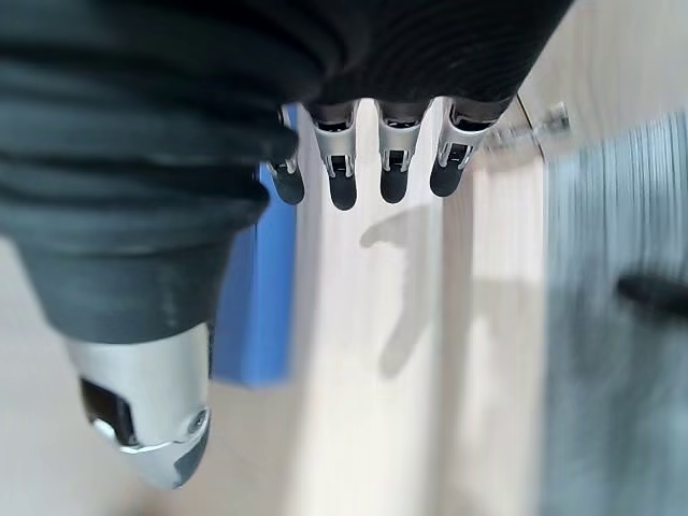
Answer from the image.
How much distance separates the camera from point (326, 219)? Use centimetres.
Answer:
28.8 centimetres or so.
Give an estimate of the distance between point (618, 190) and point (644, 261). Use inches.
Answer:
Roughly 4.5 inches.
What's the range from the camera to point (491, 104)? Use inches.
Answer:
Estimated at 3.7 inches.
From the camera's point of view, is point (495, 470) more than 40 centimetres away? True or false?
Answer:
True
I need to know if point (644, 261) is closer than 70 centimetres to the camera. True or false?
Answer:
True
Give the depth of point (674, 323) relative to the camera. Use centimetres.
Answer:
Somewhere near 47.0 centimetres.
